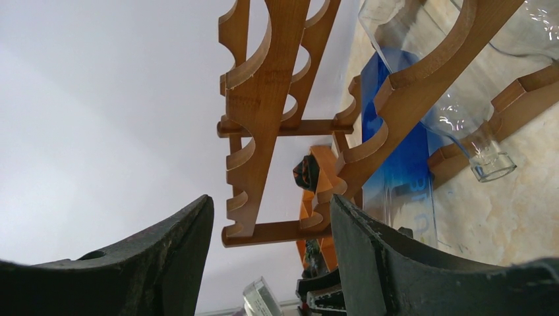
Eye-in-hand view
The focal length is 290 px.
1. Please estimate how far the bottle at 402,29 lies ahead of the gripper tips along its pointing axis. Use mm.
276
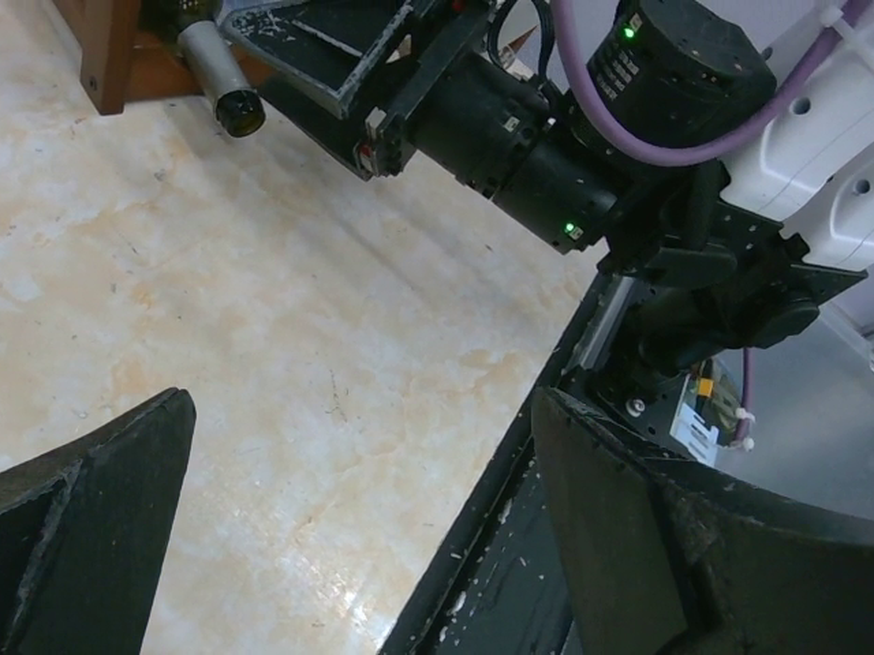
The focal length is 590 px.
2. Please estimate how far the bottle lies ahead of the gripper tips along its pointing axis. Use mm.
258
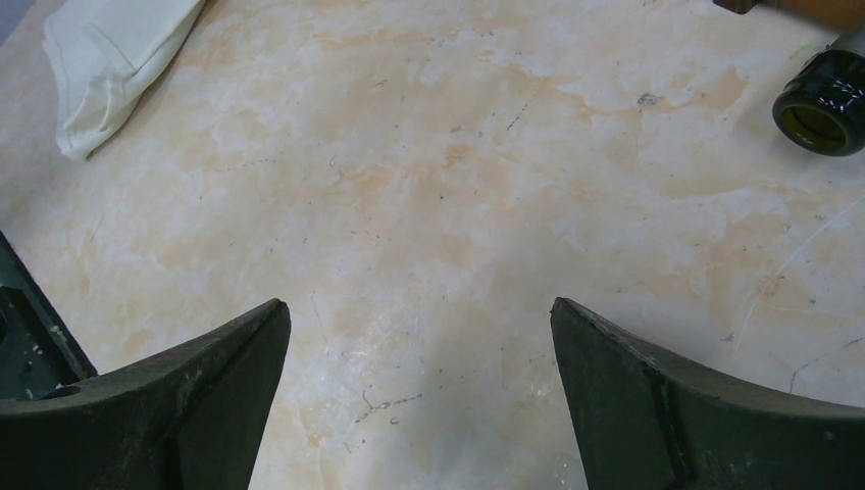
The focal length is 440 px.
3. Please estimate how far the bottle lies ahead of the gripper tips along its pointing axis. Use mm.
31
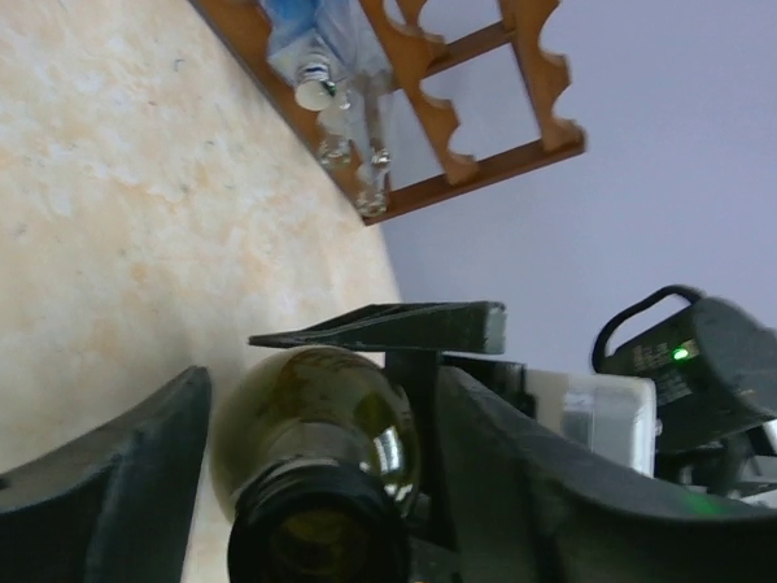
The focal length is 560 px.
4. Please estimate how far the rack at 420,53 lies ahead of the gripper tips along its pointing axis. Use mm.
408
